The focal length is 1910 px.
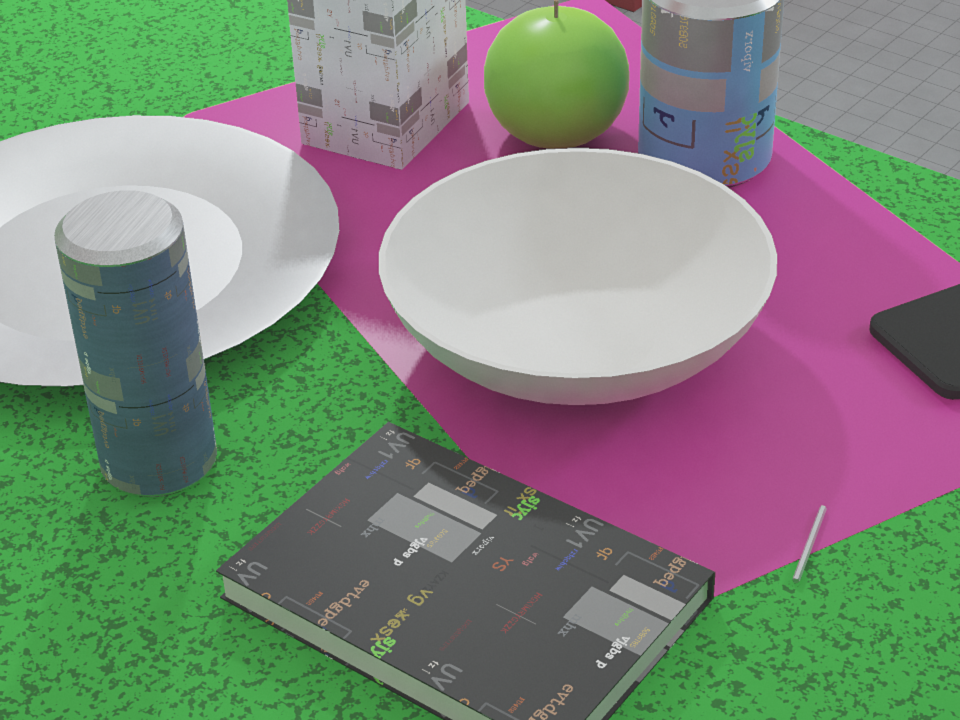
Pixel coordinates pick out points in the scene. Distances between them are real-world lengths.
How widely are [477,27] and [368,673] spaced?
1.776 feet

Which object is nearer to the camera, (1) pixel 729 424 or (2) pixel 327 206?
(1) pixel 729 424

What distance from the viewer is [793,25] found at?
267.3cm

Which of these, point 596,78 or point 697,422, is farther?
point 596,78

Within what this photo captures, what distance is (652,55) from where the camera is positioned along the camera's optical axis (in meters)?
1.00

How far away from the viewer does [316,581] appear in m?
0.79

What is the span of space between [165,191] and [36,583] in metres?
0.30

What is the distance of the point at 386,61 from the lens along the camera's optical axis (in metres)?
1.02

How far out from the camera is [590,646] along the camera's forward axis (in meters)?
0.75

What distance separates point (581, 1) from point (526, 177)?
0.27m

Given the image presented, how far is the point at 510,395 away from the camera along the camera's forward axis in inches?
34.16

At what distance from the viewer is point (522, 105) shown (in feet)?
3.39

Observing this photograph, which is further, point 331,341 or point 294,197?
point 294,197

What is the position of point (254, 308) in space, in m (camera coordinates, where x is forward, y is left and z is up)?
(0.941, 0.111, 0.025)

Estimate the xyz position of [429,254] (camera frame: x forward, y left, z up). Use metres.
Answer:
(0.947, 0.025, 0.052)

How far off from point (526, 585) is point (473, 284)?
22.0cm

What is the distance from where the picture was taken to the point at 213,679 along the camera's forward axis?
2.516ft
